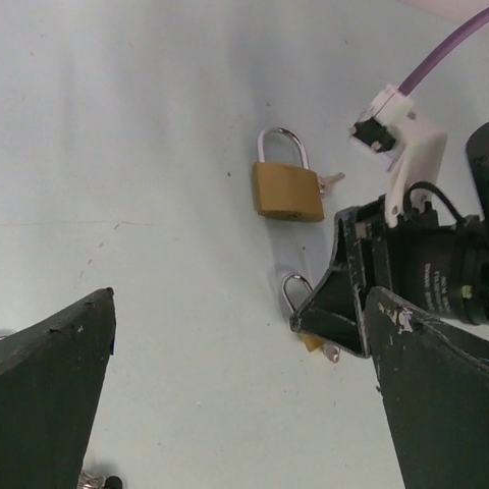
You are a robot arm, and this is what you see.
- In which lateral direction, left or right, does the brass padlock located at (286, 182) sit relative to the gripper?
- To grasp the brass padlock located at (286, 182), the jaws have to slide right.
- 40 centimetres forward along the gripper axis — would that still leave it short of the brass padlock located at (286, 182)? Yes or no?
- No.
